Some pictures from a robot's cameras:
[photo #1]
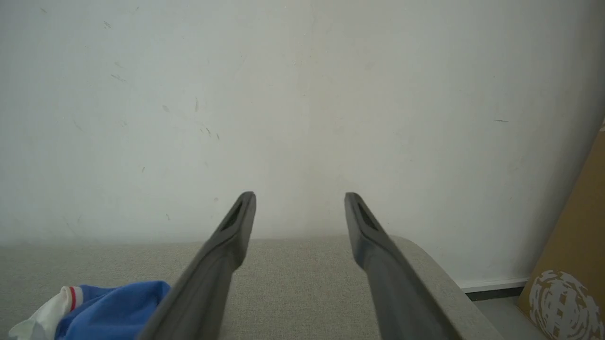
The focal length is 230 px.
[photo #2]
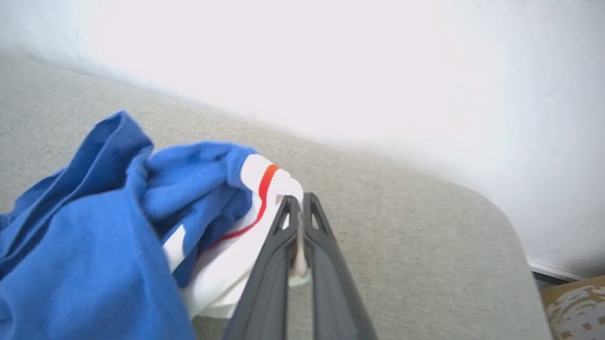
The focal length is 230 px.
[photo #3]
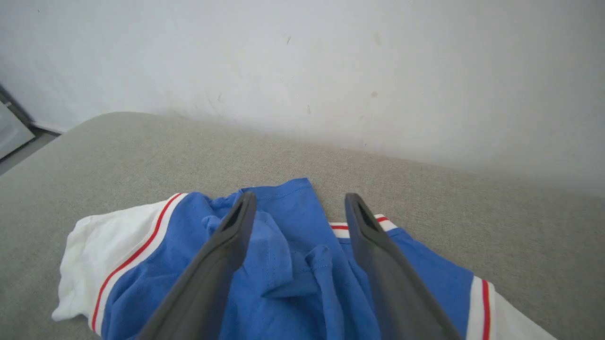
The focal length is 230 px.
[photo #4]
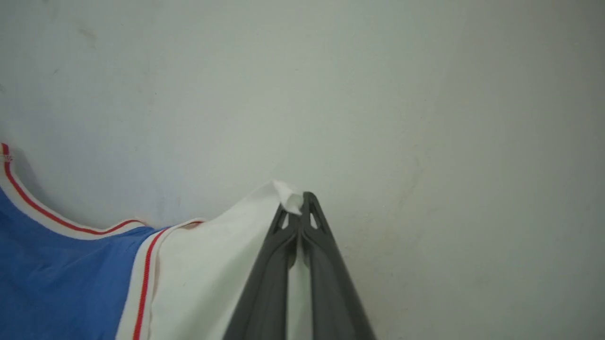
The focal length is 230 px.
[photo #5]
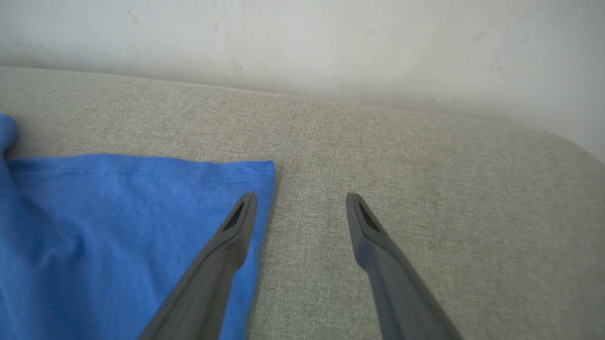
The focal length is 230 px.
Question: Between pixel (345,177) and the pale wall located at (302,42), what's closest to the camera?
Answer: pixel (345,177)

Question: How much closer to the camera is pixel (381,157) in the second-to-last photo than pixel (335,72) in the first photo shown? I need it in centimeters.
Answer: 26.9

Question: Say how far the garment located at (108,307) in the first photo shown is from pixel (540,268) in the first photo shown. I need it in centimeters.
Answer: 91.1

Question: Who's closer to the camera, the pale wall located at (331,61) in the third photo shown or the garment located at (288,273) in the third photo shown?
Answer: garment

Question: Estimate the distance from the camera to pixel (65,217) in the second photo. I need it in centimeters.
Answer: 11.8

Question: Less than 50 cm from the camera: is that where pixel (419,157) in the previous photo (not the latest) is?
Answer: Yes.

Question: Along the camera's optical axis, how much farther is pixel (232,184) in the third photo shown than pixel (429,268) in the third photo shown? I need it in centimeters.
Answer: 10.5

